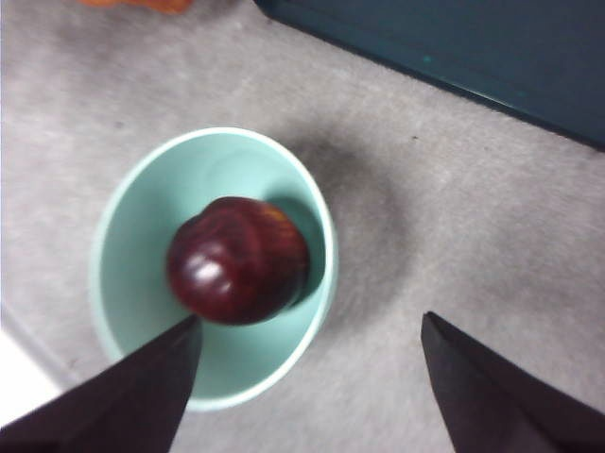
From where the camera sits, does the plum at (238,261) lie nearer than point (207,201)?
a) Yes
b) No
a)
